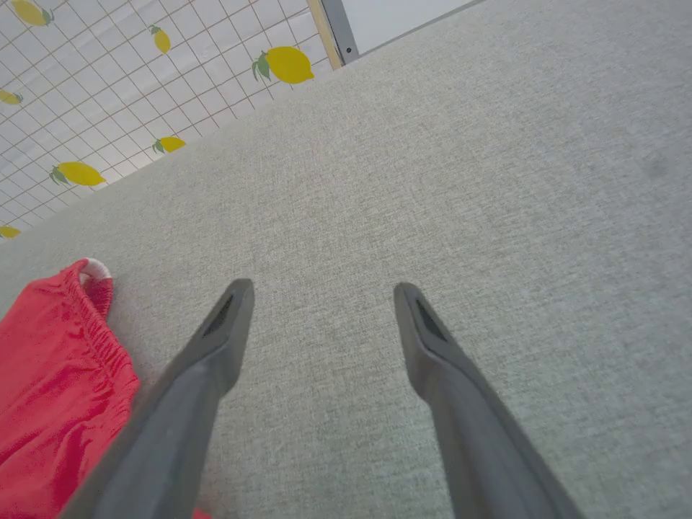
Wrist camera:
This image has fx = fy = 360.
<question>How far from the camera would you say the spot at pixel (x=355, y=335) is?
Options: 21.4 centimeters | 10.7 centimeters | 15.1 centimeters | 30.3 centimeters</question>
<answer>15.1 centimeters</answer>
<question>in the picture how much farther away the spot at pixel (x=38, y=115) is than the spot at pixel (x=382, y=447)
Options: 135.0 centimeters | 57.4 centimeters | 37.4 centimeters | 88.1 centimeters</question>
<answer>57.4 centimeters</answer>
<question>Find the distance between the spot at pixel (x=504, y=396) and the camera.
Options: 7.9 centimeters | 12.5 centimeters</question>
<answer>12.5 centimeters</answer>
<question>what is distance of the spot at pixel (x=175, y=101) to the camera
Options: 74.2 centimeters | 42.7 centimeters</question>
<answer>74.2 centimeters</answer>
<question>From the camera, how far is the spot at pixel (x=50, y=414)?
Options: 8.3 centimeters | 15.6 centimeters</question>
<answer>15.6 centimeters</answer>
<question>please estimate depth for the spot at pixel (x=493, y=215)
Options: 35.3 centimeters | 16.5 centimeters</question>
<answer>16.5 centimeters</answer>
